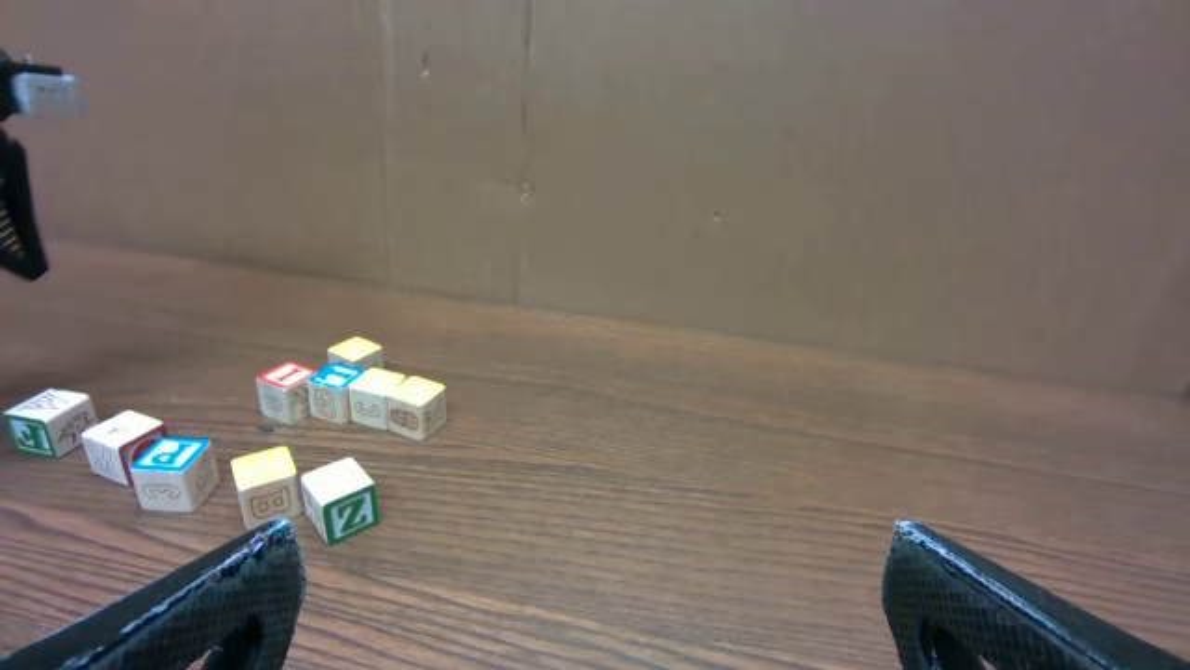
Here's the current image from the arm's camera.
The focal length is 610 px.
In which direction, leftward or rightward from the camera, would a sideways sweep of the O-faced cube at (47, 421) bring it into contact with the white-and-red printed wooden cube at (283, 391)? rightward
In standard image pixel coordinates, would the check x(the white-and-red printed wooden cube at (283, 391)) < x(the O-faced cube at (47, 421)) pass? no
